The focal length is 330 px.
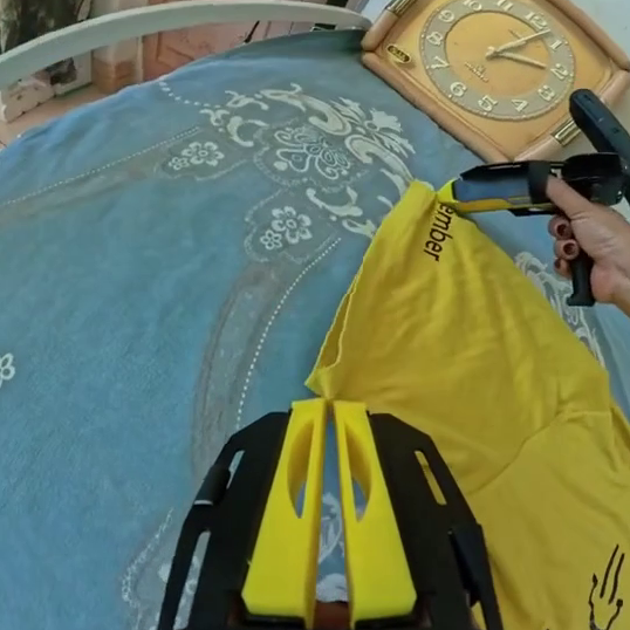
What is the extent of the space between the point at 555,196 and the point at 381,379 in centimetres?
22.9

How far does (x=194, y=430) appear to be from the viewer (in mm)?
185

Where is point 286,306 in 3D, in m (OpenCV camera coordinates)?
(-0.021, -0.007, 0.249)

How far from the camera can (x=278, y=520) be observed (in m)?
0.067

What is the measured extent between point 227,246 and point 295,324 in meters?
0.083

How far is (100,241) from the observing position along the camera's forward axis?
0.225 meters

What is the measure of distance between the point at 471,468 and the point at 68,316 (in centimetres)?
32.6

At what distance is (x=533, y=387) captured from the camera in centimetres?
30.0

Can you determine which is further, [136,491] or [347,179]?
[347,179]

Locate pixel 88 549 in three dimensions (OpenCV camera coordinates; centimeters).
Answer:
(-13.6, 12.1, 12.9)

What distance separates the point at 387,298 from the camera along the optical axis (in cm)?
28.7

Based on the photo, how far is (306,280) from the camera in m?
0.267

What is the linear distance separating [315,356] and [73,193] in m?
0.250

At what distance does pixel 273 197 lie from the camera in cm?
30.2

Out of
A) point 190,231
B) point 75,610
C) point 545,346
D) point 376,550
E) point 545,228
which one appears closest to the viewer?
point 376,550

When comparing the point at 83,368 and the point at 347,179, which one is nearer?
the point at 83,368

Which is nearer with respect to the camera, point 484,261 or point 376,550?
point 376,550

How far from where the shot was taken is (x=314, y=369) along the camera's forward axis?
0.227 meters

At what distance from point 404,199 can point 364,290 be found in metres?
0.152

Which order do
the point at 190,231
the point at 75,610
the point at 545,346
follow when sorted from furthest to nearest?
the point at 545,346, the point at 190,231, the point at 75,610

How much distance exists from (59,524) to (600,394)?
1.937 ft

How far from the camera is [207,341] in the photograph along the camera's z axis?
8.50 inches

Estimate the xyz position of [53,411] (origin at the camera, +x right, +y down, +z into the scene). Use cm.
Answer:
(-16.3, 4.6, 16.1)
